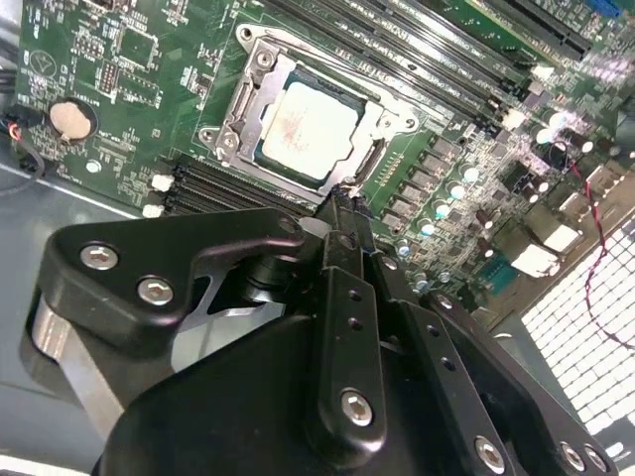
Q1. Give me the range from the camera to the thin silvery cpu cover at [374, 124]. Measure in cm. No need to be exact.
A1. 20 cm

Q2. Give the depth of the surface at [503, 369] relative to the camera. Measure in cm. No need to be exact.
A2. 10 cm

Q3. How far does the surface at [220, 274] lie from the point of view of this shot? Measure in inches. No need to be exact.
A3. 4 in

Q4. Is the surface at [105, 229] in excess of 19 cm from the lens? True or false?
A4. False

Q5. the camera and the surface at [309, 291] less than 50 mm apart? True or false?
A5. False

